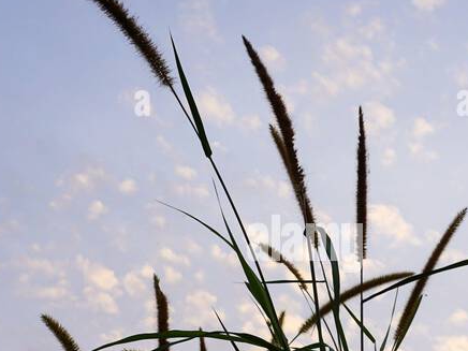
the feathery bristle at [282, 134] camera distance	70.6 cm
